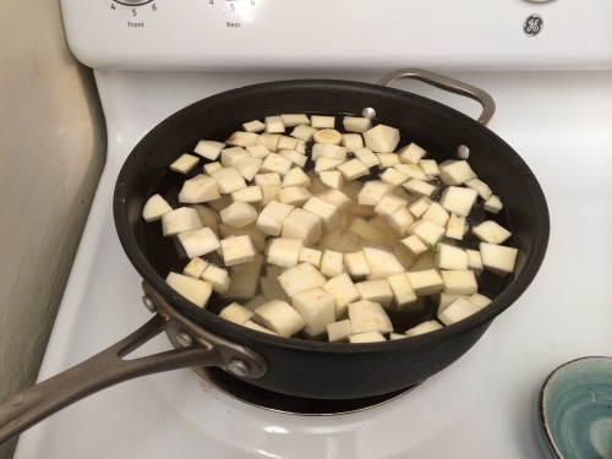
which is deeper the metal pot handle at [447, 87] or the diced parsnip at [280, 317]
metal pot handle
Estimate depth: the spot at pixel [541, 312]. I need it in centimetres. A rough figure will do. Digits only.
69
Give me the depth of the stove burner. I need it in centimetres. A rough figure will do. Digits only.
64
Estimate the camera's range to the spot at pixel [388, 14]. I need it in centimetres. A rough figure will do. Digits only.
72
